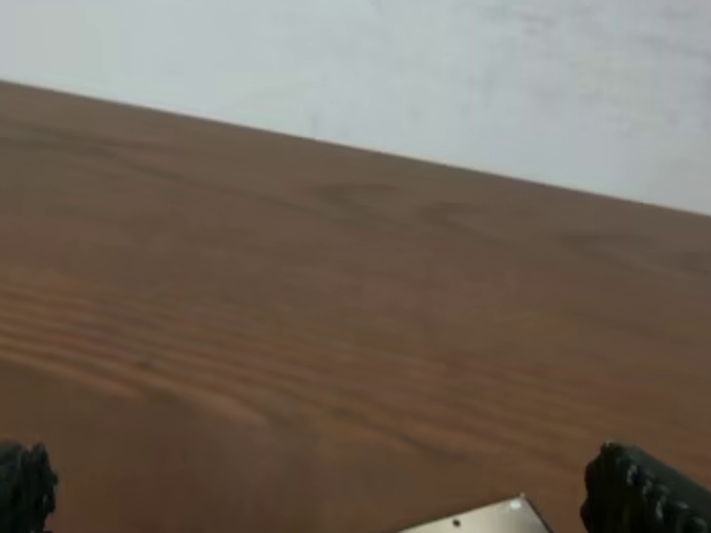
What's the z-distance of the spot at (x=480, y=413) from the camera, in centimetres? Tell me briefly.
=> About 35 centimetres.
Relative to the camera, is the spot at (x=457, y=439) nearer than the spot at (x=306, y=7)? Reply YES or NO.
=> YES
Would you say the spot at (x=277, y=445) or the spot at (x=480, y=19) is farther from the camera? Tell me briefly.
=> the spot at (x=480, y=19)
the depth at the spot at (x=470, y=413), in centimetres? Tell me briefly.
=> Estimated at 35 centimetres.
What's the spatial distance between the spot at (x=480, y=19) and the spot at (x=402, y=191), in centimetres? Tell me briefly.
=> About 15 centimetres, straight-line.
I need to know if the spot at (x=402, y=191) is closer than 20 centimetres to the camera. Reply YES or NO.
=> NO
